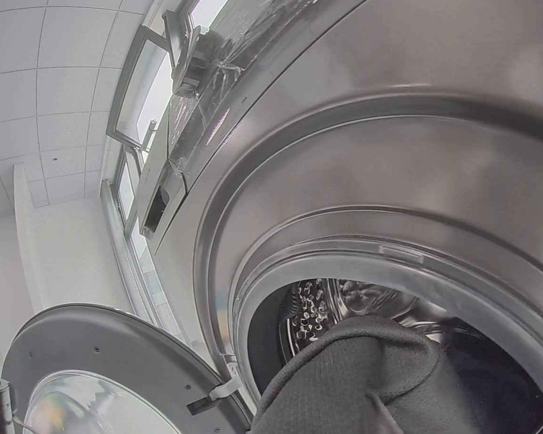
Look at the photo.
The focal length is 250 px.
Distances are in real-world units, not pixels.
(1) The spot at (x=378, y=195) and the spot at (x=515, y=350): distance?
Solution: about 10.1 centimeters
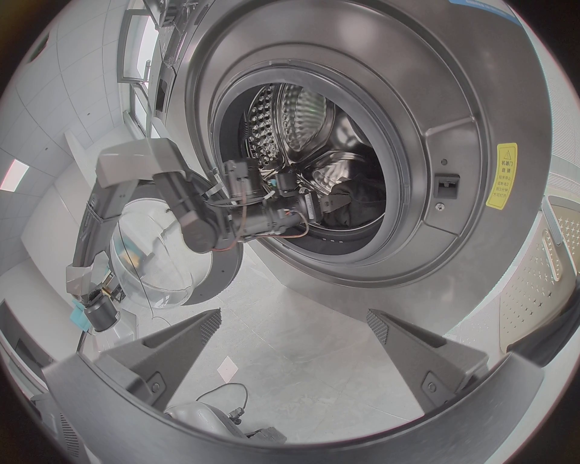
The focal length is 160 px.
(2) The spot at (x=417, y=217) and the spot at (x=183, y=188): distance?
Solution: about 29.3 centimeters
